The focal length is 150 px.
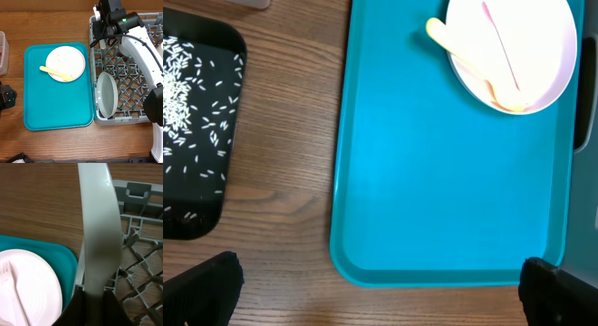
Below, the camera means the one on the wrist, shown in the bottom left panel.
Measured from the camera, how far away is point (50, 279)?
0.276 metres

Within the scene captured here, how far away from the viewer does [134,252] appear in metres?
0.252

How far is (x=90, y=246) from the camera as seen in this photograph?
0.096 meters

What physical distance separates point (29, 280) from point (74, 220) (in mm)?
143

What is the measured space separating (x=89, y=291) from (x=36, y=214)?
0.833ft

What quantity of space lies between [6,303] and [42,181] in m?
0.256

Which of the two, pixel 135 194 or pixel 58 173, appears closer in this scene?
pixel 135 194

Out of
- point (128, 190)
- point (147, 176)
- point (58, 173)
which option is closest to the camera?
point (128, 190)

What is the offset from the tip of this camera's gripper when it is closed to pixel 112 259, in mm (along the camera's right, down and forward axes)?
(13, -25, 3)

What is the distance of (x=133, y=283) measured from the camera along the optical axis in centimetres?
24.8

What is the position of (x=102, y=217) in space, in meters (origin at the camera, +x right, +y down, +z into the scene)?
(0.014, -0.018, 0.094)

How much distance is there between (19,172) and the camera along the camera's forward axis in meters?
0.339

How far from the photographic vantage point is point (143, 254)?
25.2cm

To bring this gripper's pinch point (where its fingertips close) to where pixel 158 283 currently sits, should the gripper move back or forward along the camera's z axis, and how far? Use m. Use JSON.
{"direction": "forward", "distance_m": 0.106}

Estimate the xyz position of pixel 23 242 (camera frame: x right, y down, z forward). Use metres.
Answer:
(-0.112, -0.004, 0.296)

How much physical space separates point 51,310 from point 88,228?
22.2 centimetres

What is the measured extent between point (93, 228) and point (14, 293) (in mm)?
255

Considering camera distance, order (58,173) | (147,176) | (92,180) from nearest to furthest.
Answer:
1. (92,180)
2. (147,176)
3. (58,173)

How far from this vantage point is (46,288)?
27.6 cm

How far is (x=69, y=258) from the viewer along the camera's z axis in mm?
277

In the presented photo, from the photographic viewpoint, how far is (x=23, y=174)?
0.336 metres

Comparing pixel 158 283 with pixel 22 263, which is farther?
pixel 22 263

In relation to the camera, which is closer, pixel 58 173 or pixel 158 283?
pixel 158 283

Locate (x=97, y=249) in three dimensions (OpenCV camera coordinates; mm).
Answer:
(11, 3, 96)

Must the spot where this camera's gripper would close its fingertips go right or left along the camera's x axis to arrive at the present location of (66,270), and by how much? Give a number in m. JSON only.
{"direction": "left", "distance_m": 0.035}

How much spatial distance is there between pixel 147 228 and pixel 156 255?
0.167 feet

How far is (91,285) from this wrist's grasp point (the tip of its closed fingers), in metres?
0.008
